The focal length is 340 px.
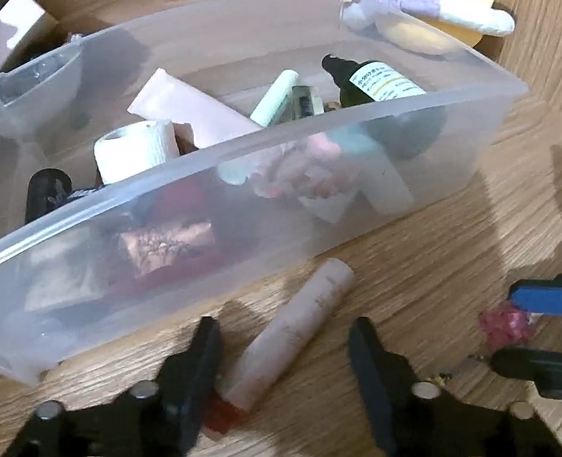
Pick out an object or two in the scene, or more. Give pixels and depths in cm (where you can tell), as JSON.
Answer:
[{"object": "clear plastic bin", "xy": [189, 238]}, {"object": "wrapper", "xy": [505, 328], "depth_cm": 12.1}, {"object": "pale pink tube", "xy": [298, 326], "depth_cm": 12.0}, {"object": "white roll", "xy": [131, 151], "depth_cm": 13.2}, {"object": "dark dropper bottle", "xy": [369, 83], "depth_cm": 17.3}]

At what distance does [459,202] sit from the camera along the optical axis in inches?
6.71

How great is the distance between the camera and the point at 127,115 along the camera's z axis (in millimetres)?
207

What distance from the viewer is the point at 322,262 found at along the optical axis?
147 mm

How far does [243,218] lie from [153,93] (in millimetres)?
125

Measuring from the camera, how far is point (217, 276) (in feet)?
0.406

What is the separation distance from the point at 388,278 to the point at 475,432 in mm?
88

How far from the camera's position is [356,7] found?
200 millimetres

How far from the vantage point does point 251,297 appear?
138 mm

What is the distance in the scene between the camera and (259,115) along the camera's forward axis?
0.187 metres

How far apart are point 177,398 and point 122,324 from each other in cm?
5.7

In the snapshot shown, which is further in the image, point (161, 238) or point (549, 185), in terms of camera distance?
point (549, 185)

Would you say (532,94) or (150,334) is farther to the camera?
(532,94)

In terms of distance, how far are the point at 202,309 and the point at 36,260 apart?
0.249 ft

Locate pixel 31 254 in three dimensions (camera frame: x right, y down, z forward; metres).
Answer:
(-0.062, 0.006, 0.067)

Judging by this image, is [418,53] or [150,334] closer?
[150,334]

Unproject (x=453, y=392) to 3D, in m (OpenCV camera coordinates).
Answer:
(0.068, 0.065, 0.109)

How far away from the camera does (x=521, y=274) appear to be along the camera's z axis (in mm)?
141
